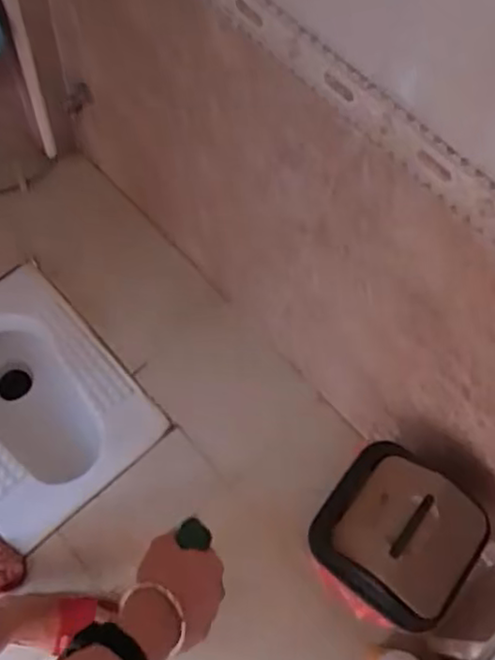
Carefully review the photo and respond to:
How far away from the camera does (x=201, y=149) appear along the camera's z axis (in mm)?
1091

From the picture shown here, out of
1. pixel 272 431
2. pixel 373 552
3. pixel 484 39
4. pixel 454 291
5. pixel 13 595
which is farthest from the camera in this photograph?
pixel 272 431

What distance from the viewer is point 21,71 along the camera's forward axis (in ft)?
4.117

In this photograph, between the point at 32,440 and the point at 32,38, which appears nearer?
the point at 32,38

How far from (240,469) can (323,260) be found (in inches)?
20.05

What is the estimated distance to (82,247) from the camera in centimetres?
146.9

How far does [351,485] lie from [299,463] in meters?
0.235

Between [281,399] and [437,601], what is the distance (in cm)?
51.6

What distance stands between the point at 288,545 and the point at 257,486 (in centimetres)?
12.2

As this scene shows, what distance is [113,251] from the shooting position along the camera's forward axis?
1.469 m

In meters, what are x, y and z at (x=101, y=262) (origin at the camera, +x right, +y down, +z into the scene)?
(-0.333, -0.153, 1.472)

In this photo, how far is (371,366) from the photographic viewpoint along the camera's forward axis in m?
1.109

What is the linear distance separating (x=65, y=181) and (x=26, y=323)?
336mm

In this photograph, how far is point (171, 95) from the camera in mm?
1069

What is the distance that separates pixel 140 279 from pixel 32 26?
56.0 cm

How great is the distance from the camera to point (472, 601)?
4.178 ft

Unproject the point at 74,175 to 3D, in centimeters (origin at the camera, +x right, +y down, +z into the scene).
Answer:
(-39.5, -35.2, 146.0)

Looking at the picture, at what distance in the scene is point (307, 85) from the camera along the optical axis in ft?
2.581

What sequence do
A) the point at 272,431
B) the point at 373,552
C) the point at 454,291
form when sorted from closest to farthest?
the point at 454,291 → the point at 373,552 → the point at 272,431

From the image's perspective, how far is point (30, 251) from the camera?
1469mm

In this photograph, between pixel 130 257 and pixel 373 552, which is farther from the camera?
pixel 130 257

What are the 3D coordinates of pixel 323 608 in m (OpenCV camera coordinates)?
(0.134, 0.495, 1.193)
